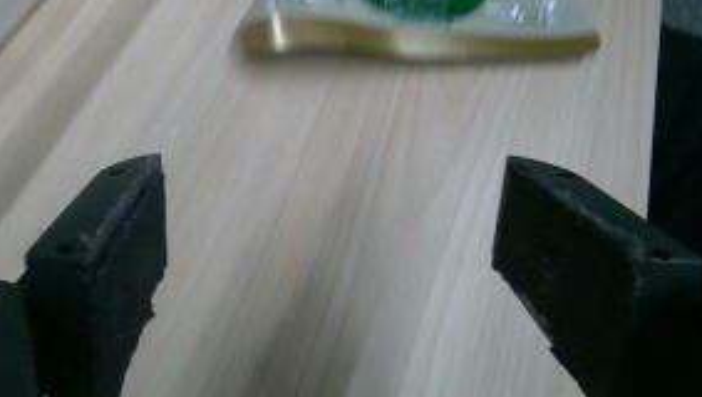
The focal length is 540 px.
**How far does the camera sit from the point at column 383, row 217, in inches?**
6.2

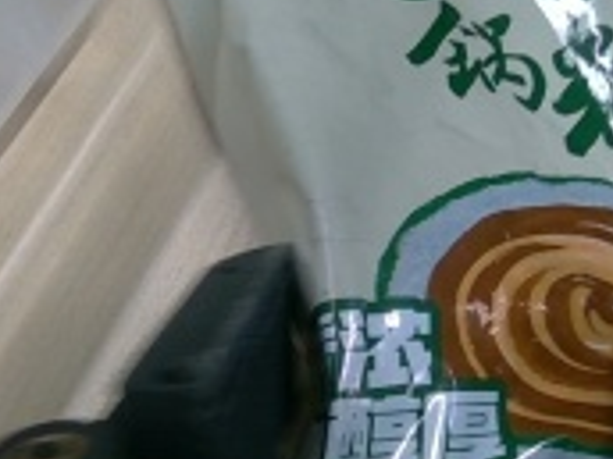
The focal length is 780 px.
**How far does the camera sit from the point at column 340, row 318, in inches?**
3.4

